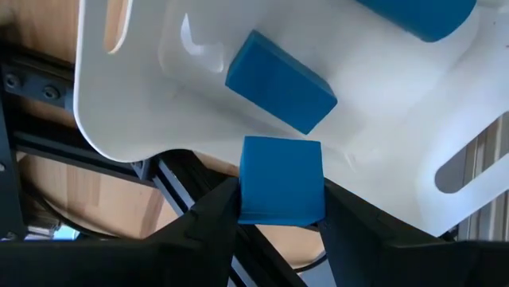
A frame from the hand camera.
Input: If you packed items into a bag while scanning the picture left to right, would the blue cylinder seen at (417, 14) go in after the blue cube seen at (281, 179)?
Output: yes
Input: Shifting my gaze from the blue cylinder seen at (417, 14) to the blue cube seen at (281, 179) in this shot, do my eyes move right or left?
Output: left
